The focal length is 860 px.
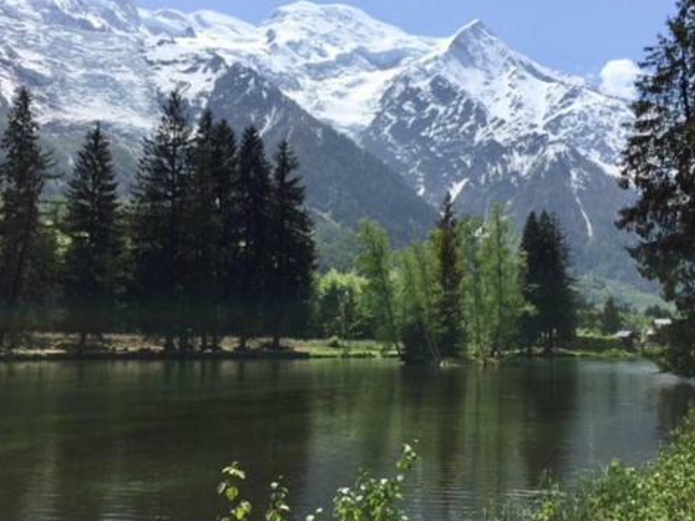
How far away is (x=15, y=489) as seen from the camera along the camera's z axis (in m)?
20.2

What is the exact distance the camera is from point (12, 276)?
240 feet

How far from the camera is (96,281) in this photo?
3111 inches

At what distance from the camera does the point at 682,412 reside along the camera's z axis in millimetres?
38506

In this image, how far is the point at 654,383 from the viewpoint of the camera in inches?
2534

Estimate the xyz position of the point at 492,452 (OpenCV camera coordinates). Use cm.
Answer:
(458, 607, 2694)

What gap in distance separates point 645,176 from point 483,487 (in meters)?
26.8

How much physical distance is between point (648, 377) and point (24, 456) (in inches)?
2381

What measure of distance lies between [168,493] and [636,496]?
10507 mm

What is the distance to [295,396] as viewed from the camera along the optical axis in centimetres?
4502

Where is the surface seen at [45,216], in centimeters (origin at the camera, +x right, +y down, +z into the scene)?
(-2755, -402, 7847)

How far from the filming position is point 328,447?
2723 centimetres

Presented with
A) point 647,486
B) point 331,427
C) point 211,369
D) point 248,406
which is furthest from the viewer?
point 211,369

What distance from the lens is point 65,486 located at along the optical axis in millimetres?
20815

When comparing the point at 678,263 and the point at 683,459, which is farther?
the point at 678,263

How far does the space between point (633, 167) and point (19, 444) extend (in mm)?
31959

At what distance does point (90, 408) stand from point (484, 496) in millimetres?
22032

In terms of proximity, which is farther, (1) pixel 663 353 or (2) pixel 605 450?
(1) pixel 663 353

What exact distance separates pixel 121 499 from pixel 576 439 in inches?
674

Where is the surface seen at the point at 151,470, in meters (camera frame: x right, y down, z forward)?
(-5.29, 5.65, 23.09)

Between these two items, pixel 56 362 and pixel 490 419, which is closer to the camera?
pixel 490 419

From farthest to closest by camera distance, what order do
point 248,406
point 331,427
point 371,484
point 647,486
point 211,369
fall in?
point 211,369 → point 248,406 → point 331,427 → point 647,486 → point 371,484

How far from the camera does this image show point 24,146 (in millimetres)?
75184
